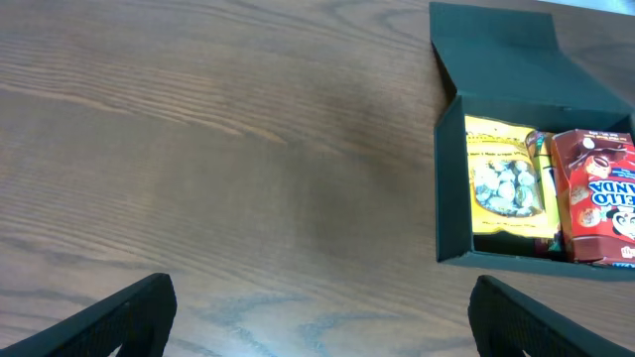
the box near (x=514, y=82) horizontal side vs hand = Right
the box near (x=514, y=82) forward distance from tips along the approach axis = 34.0 cm
